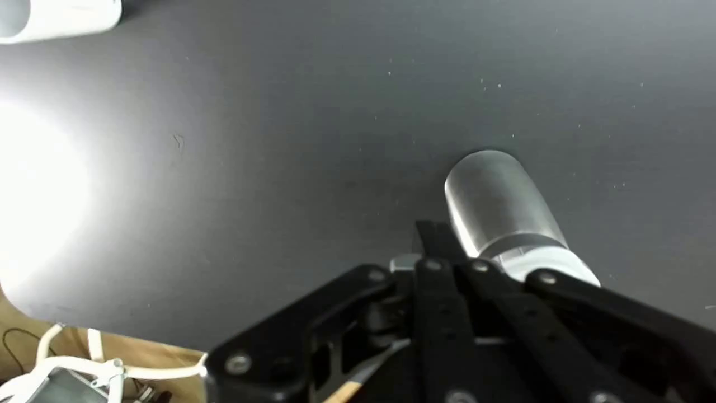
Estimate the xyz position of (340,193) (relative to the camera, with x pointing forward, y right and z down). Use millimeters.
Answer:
(532, -24, -13)

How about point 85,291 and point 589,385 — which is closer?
point 589,385

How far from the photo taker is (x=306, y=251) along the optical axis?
57.4cm

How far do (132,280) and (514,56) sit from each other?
0.620m

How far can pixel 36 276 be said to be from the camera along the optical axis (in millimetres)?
658

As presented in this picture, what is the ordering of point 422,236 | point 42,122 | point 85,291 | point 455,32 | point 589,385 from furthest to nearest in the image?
point 85,291 > point 42,122 > point 455,32 > point 422,236 > point 589,385

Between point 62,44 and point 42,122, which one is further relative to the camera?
point 42,122

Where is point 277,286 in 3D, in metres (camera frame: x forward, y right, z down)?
(0.607, -0.121, 0.122)

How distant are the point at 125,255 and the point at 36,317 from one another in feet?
0.781

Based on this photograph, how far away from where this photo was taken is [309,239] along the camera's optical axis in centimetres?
56.6

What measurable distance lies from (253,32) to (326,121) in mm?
128

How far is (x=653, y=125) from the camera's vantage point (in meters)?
0.450

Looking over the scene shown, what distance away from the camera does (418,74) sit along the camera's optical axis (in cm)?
45.9

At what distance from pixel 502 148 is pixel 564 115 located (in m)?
0.073

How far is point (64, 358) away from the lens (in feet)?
4.180

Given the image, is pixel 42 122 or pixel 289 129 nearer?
pixel 289 129

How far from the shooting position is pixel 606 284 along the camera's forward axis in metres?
0.538

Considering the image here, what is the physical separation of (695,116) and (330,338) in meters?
0.517

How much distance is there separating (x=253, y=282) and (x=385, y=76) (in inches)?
13.88

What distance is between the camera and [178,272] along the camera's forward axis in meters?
0.619

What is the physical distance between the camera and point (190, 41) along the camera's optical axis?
0.477 meters

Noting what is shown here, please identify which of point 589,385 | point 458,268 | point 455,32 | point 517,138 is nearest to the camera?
point 589,385

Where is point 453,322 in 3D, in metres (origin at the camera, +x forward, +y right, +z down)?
(0.093, 0.021, 0.027)
